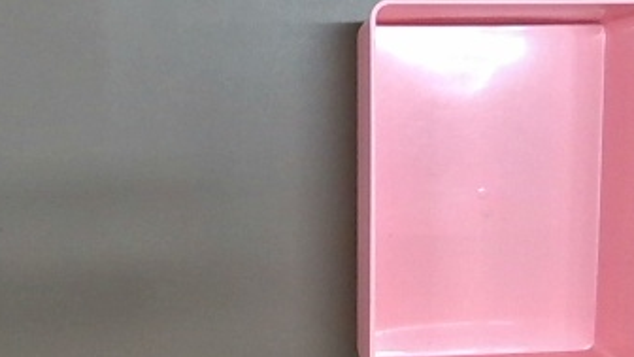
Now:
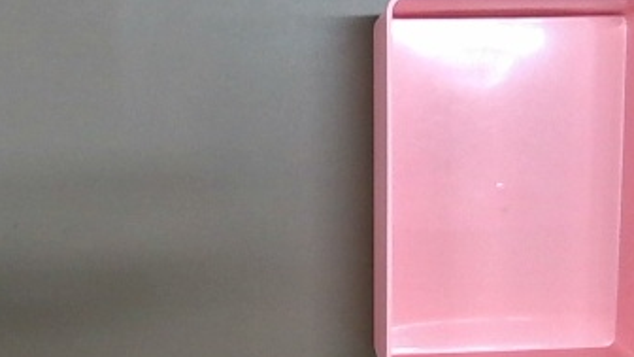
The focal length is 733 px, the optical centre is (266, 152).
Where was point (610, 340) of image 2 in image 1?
[589, 344]
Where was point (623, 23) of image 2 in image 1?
[601, 32]
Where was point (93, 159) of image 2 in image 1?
[79, 163]
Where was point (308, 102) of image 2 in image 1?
[293, 108]
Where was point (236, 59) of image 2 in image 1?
[222, 65]
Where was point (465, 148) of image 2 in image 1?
[447, 153]
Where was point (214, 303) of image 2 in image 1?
[198, 307]
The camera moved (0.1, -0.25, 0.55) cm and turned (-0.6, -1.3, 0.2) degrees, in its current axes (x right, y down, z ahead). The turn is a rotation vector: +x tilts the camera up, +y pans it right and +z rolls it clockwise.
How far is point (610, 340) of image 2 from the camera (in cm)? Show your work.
In image 1: (589, 344)
Lens distortion: small
Without the rotation = (589, 344) rotated by (0.6, 1.3, -0.2) degrees = (609, 337)
Disparity in y = 337 − 340 = -3 px, too small to triangulate
Depth ≈ 66.1 cm
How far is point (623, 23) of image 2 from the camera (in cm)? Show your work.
In image 1: (601, 32)
Lens distortion: small
Without the rotation = (601, 32) rotated by (0.6, 1.3, -0.2) degrees = (622, 22)
Disparity in x = 622 − 623 = -1 px, too small to triangulate
Depth ≈ 62.9 cm
